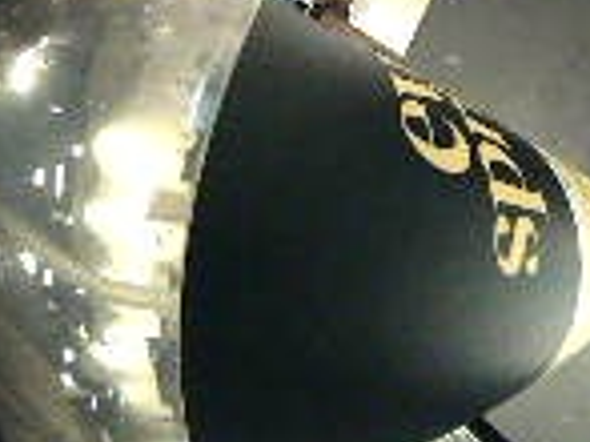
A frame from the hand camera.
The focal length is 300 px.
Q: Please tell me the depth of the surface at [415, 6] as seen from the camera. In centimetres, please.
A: 75.0 centimetres from the camera.
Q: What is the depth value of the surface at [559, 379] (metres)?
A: It's about 0.200 metres away.
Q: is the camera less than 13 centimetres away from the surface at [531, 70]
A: no
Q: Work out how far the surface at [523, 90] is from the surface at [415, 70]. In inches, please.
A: The distance is about 9.2 inches.
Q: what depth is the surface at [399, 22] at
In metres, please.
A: Its depth is about 0.779 metres.
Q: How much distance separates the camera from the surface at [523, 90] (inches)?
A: Depth: 9.5 inches.
